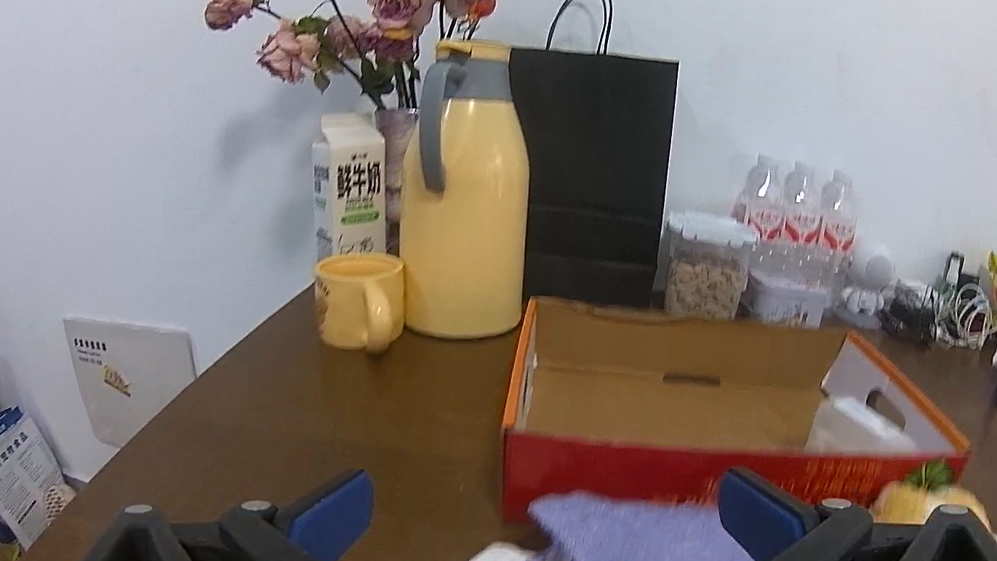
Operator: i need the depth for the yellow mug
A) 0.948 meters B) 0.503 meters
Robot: B)
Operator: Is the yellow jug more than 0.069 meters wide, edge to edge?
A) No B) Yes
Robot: B)
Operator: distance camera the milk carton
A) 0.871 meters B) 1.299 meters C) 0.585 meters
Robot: C)
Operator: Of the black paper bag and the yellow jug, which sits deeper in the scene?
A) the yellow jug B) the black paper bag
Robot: B)
